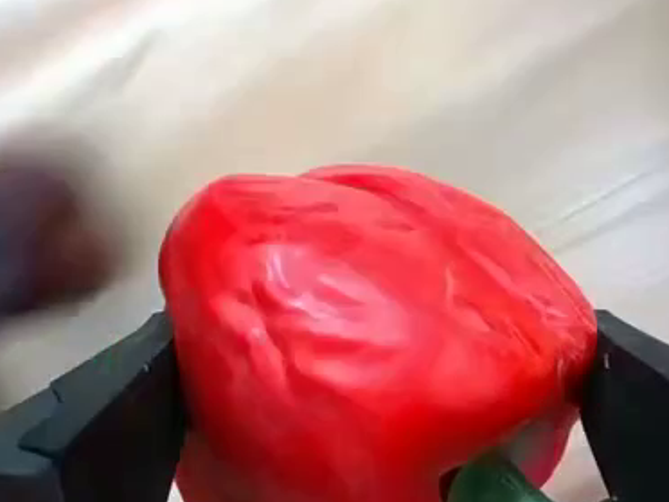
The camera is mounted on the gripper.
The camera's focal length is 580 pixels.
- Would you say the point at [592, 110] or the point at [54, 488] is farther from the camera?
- Measured from the camera, the farther of the point at [592, 110] and the point at [54, 488] is the point at [592, 110].
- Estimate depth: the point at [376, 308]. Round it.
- The point at [376, 308] is at a depth of 8cm.
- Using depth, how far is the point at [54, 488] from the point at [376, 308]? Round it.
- From the point at [54, 488] to the point at [376, 308] it is 5cm.
